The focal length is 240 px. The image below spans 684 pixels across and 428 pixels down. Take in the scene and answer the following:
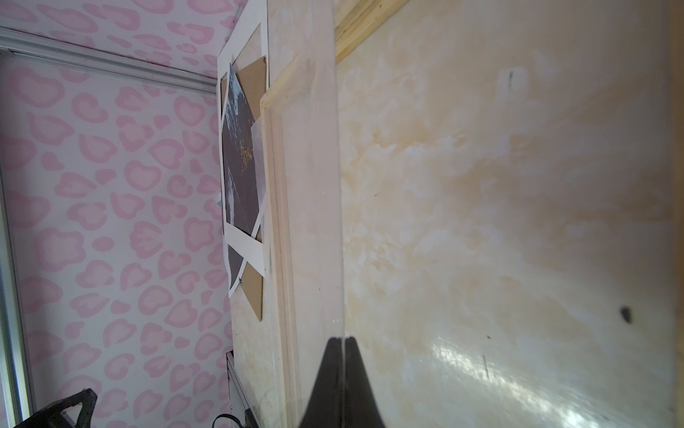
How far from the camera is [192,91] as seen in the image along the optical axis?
25.22 inches

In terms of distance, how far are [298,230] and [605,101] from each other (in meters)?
0.26

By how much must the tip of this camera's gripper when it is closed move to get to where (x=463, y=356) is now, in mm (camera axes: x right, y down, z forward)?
(72, 25, 43)

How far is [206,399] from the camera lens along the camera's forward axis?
710mm

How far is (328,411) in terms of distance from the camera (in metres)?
0.06

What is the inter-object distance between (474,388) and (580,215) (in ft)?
0.33

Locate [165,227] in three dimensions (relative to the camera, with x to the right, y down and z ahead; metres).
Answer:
(-0.457, 0.029, 0.628)

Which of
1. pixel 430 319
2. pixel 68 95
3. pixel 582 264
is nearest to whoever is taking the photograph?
pixel 582 264

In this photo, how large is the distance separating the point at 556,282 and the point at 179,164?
2.496ft

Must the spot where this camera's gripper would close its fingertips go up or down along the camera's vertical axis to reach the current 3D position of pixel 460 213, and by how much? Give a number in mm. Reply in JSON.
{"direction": "up", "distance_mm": 51}

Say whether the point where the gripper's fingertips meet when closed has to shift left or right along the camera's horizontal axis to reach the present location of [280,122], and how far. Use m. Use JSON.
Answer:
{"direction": "left", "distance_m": 0.075}

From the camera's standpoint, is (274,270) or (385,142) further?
(274,270)

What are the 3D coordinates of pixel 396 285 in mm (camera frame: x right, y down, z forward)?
(41, 48, 174)

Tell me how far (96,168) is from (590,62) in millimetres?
793

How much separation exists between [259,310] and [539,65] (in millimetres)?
462

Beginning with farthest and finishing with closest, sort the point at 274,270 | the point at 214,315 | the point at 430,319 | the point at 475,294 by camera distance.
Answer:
the point at 214,315 > the point at 274,270 > the point at 430,319 > the point at 475,294

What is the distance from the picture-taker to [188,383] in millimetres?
679

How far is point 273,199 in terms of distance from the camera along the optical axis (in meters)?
0.33

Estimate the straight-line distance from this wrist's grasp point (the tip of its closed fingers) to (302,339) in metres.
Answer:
0.24

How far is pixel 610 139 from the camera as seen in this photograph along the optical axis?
8.7 centimetres

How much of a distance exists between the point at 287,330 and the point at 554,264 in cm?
31.4

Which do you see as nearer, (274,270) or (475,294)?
(475,294)

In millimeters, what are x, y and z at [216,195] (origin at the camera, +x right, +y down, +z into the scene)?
(-358, -53, 695)

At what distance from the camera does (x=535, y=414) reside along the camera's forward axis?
112mm

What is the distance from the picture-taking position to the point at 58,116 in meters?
0.51

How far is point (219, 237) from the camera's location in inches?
27.77

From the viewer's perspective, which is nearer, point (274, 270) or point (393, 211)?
point (393, 211)
